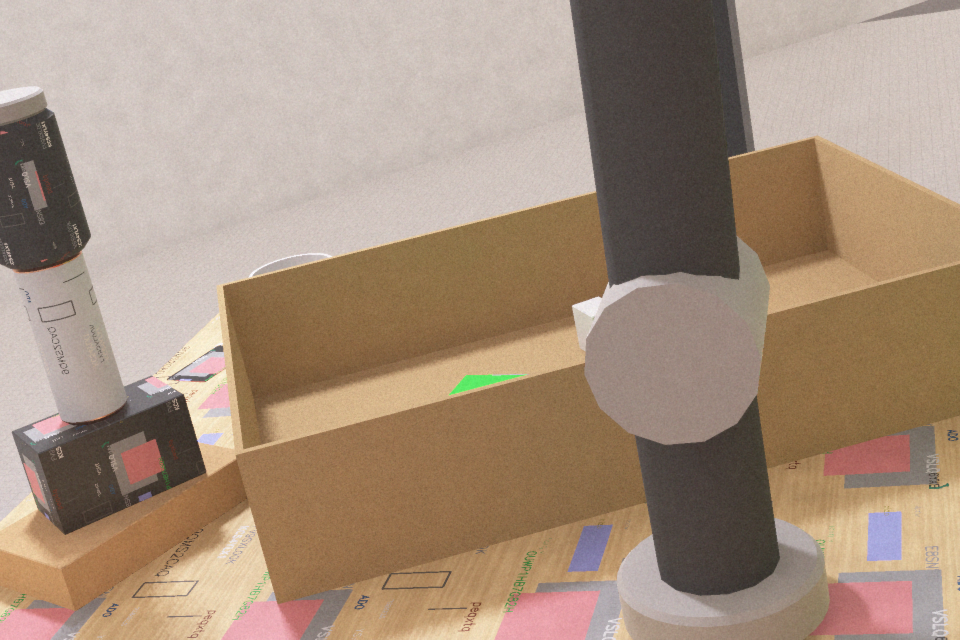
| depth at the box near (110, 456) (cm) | 116.0 |
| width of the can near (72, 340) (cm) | 5.2 |
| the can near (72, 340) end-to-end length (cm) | 12.8 |
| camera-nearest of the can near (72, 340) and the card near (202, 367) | can |
